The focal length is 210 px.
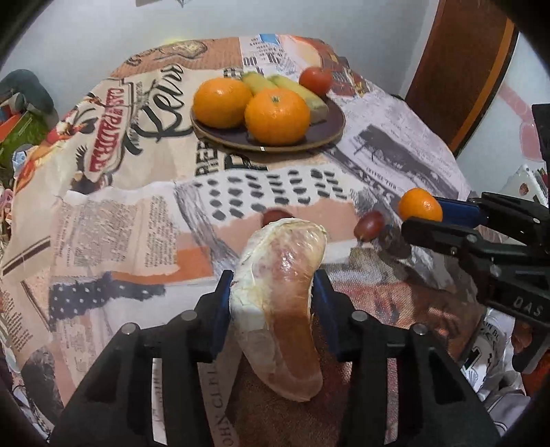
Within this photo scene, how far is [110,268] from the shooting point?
0.12 meters

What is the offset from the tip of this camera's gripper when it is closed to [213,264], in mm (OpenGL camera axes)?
(-42, 5, -7)

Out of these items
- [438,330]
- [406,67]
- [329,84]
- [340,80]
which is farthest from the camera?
[406,67]

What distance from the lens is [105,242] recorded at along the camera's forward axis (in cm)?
12.8

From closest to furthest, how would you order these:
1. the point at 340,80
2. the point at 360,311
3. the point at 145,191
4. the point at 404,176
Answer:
the point at 360,311
the point at 145,191
the point at 404,176
the point at 340,80

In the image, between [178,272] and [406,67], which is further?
[406,67]

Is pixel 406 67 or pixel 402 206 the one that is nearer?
pixel 402 206

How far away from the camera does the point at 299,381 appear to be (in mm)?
82

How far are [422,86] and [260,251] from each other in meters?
2.30

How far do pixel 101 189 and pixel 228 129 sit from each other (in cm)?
15.6

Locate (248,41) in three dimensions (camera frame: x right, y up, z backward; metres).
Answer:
(-0.078, 0.511, -0.434)

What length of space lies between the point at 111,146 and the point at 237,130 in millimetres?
173

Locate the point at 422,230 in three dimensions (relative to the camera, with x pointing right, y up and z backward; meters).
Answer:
(0.088, -0.005, -0.105)

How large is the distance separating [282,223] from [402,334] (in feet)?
0.29

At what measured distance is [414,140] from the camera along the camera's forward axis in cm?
27.2

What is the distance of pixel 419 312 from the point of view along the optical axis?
4.44 inches

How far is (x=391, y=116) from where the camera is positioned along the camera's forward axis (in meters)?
0.30

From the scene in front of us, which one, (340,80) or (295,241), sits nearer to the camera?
(295,241)

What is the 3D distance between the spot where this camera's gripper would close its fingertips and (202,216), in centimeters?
7.4

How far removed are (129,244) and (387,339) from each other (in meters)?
0.17

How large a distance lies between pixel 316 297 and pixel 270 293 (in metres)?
0.02

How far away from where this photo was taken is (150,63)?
1.023 feet

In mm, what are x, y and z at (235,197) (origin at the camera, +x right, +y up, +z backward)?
(-33, 20, -171)

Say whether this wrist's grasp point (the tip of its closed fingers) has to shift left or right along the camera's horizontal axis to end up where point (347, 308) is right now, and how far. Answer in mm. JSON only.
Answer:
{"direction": "right", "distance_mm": 31}

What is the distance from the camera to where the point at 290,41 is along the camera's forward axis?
428mm

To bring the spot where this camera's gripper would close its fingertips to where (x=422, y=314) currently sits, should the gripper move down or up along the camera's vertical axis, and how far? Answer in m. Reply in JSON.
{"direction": "down", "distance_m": 0.031}

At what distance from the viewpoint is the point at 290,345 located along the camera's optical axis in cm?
8.7
